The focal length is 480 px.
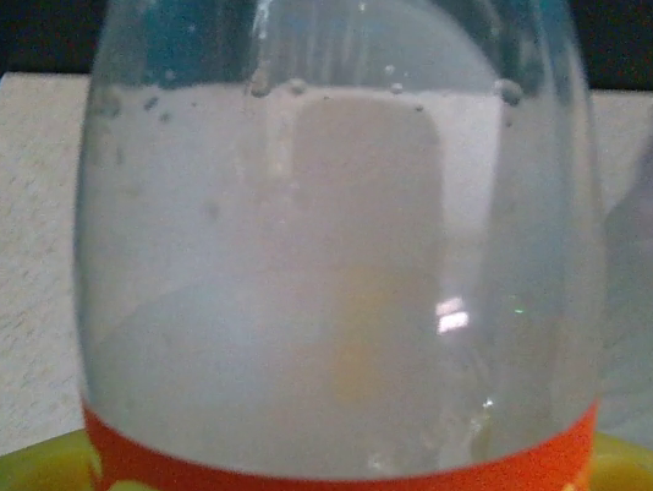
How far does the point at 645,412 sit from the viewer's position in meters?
0.362

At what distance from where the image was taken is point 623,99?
0.540 m

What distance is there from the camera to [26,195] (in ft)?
1.400

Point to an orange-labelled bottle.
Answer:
(334,266)

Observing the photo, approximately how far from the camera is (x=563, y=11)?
18.13 inches

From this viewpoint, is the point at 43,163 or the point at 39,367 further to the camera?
the point at 43,163

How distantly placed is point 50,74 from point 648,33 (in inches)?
24.43

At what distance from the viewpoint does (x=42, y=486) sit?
0.204 feet

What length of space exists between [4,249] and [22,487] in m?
0.413

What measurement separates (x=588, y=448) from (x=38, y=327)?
40.4cm

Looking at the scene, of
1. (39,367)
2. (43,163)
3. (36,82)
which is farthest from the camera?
(36,82)

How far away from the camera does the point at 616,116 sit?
52.6 centimetres

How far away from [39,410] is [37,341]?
2.13 inches

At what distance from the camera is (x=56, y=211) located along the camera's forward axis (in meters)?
0.422

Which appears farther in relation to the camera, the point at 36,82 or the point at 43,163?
the point at 36,82

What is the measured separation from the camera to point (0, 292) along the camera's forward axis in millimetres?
383

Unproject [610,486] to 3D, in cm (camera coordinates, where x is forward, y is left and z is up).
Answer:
(6.1, -3.8, -3.2)

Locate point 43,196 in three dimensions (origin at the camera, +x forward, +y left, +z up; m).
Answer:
(0.428, 0.254, 0.044)
